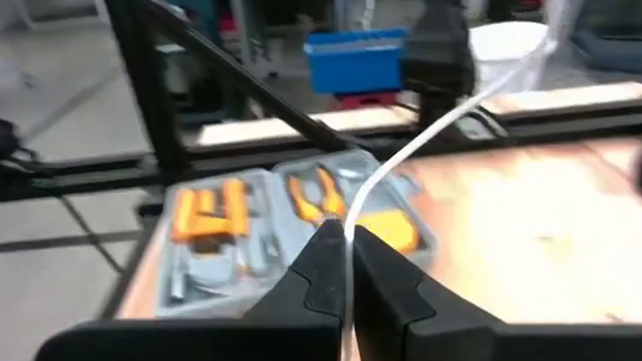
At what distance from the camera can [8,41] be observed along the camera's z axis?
448.1cm

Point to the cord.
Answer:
[349, 221]

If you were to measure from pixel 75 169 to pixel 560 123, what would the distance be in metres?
0.689

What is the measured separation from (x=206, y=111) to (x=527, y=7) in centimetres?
321.5

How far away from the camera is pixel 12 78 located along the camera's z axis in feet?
12.109

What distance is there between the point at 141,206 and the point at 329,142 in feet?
0.814

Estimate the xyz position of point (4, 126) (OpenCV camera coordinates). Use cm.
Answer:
(-41.3, -7.0, 48.2)

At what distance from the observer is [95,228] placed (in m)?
1.665

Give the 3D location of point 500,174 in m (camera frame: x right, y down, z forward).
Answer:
(0.217, -0.007, 0.471)

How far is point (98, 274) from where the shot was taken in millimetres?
1420

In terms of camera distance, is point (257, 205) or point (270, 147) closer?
point (257, 205)

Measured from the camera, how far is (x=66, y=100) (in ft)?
10.340

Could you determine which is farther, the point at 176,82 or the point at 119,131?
the point at 119,131

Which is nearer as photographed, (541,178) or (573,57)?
(541,178)

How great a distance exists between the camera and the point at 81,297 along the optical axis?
133.7cm

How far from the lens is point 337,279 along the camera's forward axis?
7.2 cm

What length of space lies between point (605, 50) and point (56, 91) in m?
4.018

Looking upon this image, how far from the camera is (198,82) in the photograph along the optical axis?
236.5cm
